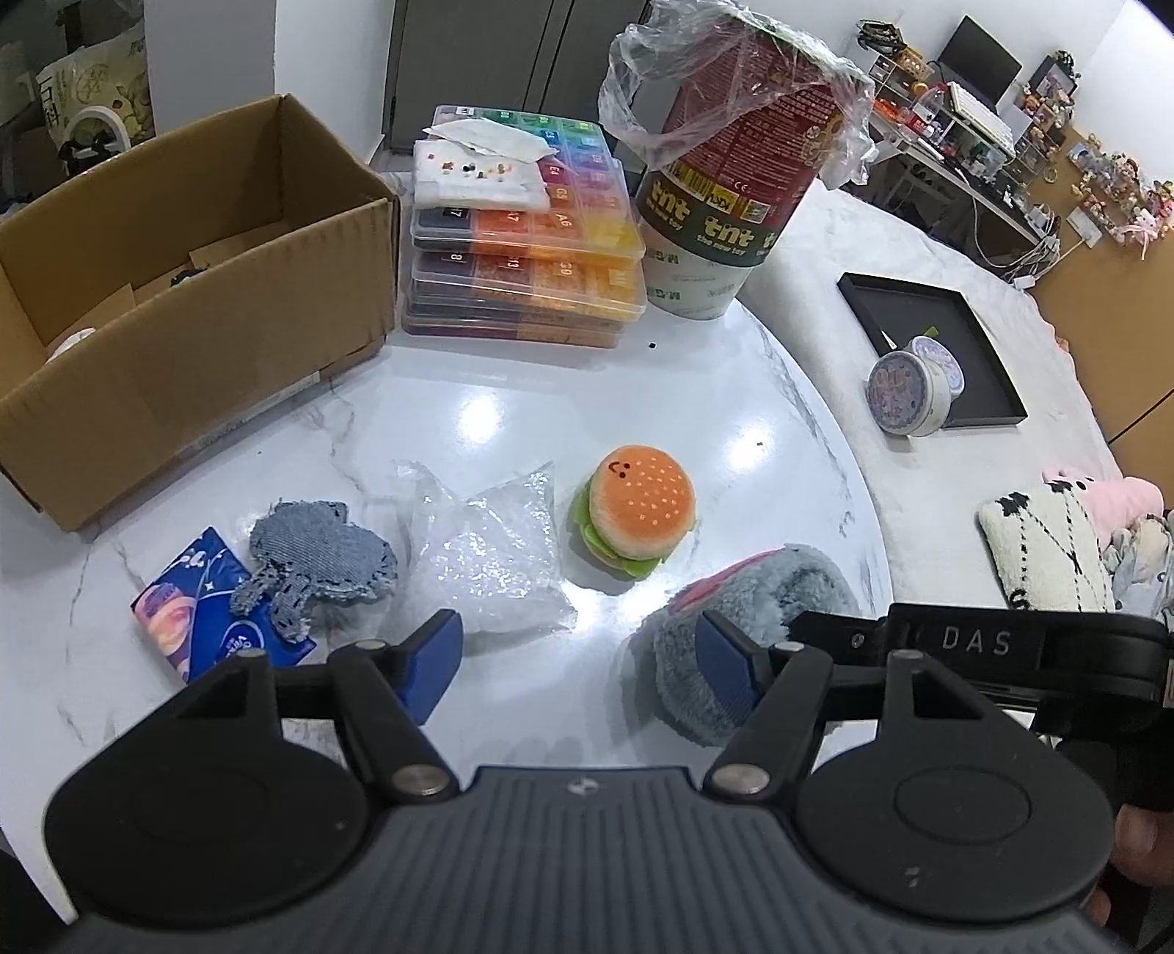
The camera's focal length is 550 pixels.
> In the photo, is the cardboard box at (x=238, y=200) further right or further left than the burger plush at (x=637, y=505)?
Left
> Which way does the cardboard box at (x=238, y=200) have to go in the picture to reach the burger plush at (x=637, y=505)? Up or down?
Down
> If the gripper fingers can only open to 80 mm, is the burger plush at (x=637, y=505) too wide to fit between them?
No
